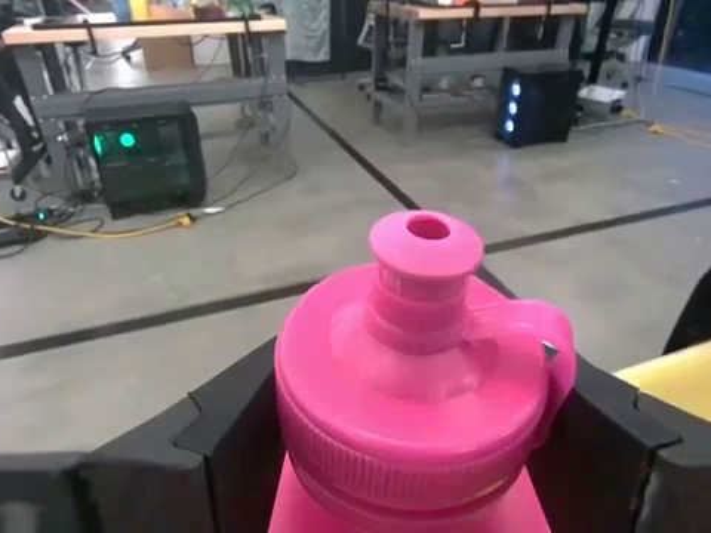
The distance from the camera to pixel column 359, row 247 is 2.13 metres.
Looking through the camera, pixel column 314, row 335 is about 0.08 metres away.
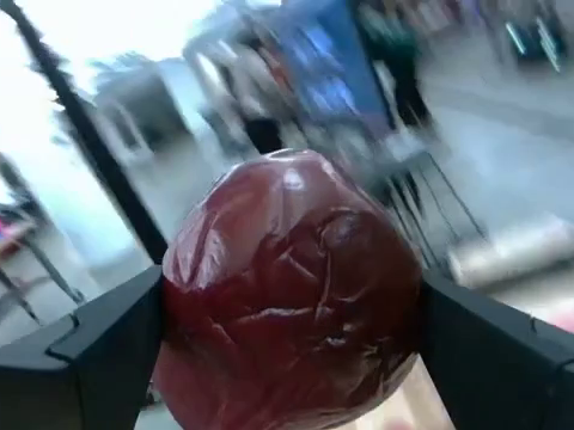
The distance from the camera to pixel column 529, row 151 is 2.90 metres.
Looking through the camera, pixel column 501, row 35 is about 4.17 metres away.
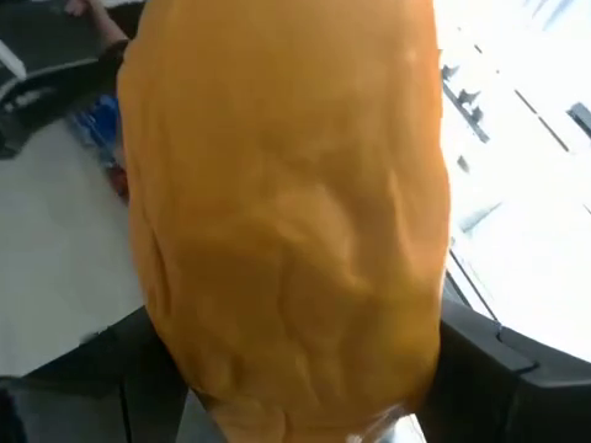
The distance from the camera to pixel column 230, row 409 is 0.07 metres.
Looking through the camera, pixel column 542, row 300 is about 2.35 metres away.
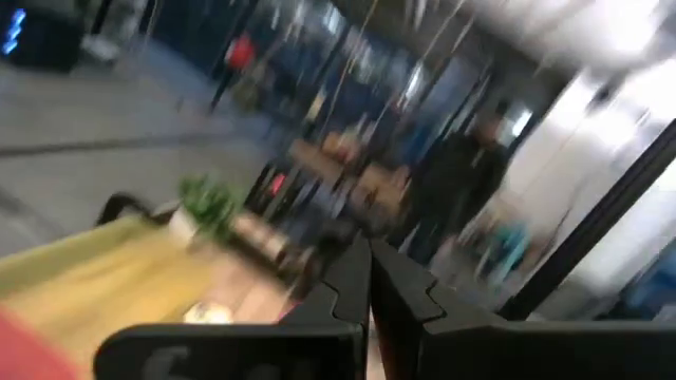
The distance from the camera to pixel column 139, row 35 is 4.51 metres.
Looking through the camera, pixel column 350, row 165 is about 2.34 metres away.
